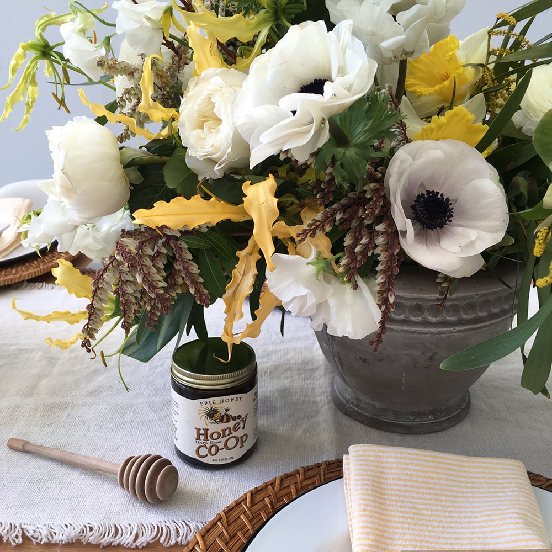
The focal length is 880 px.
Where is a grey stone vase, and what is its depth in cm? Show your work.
Position in the image: (419, 353)
Endpoints: (348, 415), (516, 268)
Size in pixels = sqrt((516 - 348)**2 + (415 - 268)**2) = 223 px
Actual size ~ 17.6 cm
Distance = focal length * actual size / size in pixels = 880 * 17.6 / 223 = 69.5 cm
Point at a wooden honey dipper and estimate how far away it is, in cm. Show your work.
Position in the image: (128, 472)
Endpoints: (8, 441), (176, 484)
Size in pixels = sqrt((176 - 8)**2 + (484 - 441)**2) = 173 px
Actual size ~ 13.6 cm
Distance = focal length * actual size / size in pixels = 880 * 13.6 / 173 = 69.2 cm
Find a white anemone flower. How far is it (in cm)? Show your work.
Position in the image: (301, 89)
Endpoints: (250, 165), (351, 23)
Size in pixels = sqrt((351 - 250)**2 + (165 - 23)**2) = 174 px
Actual size ~ 11.1 cm
Distance = focal length * actual size / size in pixels = 880 * 11.1 / 174 = 56.1 cm
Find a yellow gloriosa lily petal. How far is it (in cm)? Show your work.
Position in the image: (190, 213)
Endpoints: (133, 215), (245, 211)
Size in pixels = sqrt((245 - 133)**2 + (215 - 211)**2) = 112 px
Actual size ~ 7.3 cm
Distance = focal length * actual size / size in pixels = 880 * 7.3 / 112 = 57.4 cm
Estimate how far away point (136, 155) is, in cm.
62.1
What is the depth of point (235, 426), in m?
0.710
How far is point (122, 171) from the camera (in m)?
0.608
